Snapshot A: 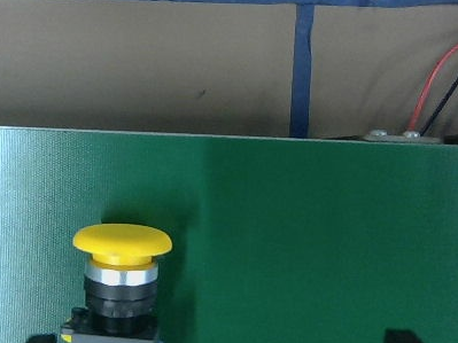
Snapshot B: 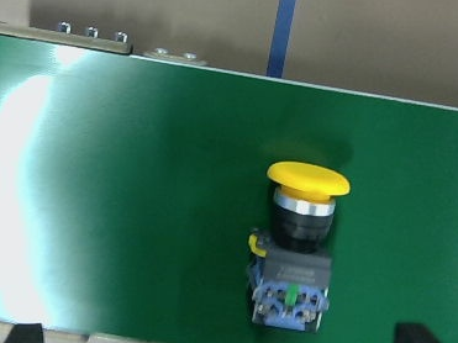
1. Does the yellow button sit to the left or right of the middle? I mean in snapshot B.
right
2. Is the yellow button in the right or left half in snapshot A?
left
